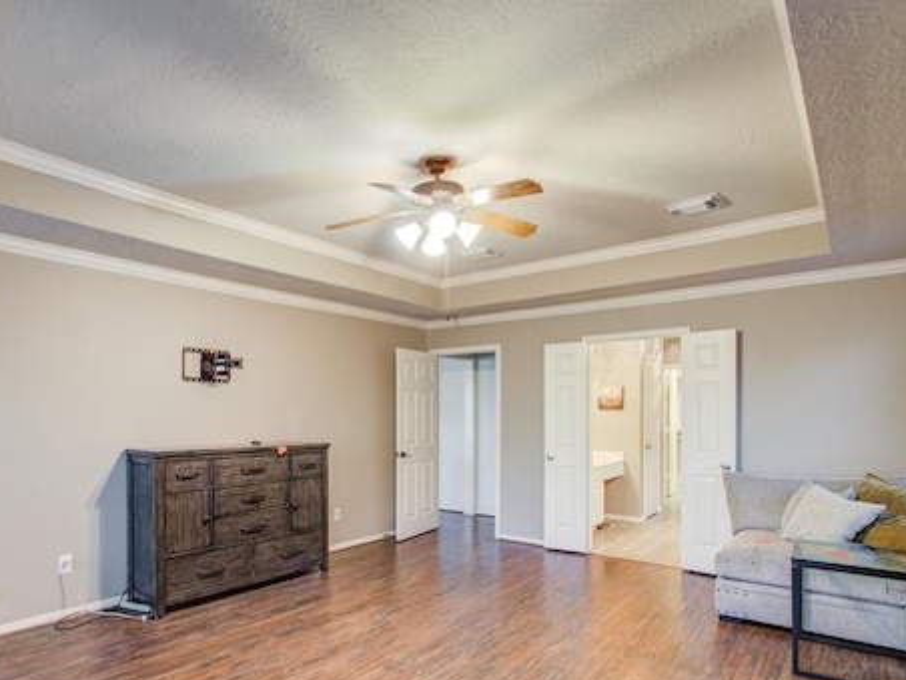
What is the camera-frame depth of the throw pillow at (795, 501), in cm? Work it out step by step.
Opposite edges: (810, 482), (779, 530)
Physical span across the line of sight ≈ 40.4 cm
Span in the image = sqrt((810 - 779)^2 + (530 - 482)^2) = 57 px
Focal length ≈ 590 px
Distance = focal length * physical span / span in the image = 590 * 40.4 / 57 = 418.2 cm
